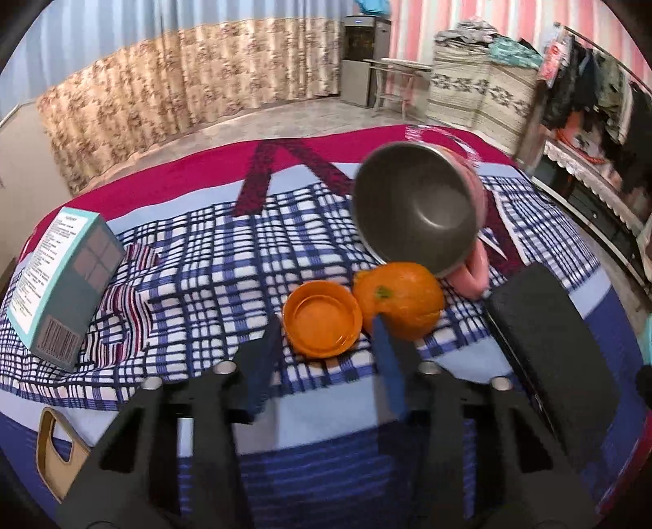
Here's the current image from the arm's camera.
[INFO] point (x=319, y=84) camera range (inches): 86.5
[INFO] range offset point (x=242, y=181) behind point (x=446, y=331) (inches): 2.6
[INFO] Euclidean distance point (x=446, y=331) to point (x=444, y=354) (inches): 0.6
